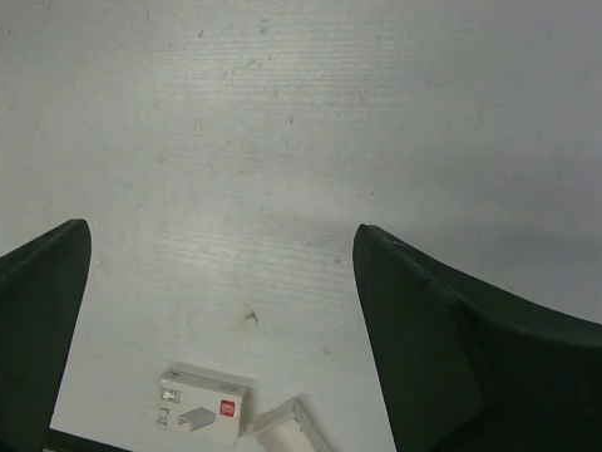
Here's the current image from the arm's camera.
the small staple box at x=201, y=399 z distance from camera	11 inches.
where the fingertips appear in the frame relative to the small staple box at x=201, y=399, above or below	Above.
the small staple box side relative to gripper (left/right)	Left.
